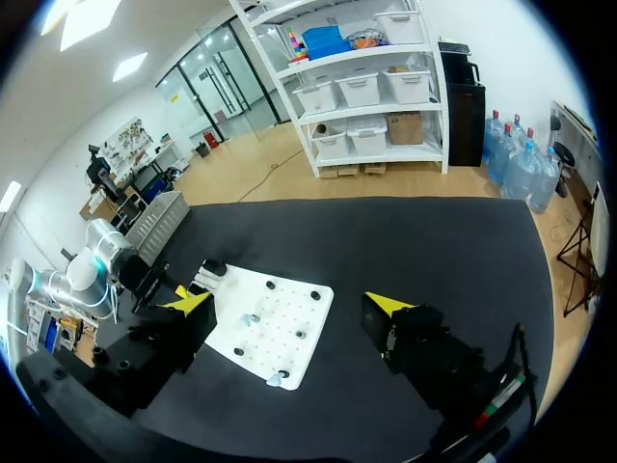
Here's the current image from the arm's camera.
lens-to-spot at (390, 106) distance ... 108 cm
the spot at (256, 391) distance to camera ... 21 cm
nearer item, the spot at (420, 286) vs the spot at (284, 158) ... the spot at (420, 286)
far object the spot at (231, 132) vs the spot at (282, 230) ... the spot at (231, 132)
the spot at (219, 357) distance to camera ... 26 cm
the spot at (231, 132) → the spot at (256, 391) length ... 447 cm
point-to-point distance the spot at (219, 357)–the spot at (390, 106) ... 149 cm
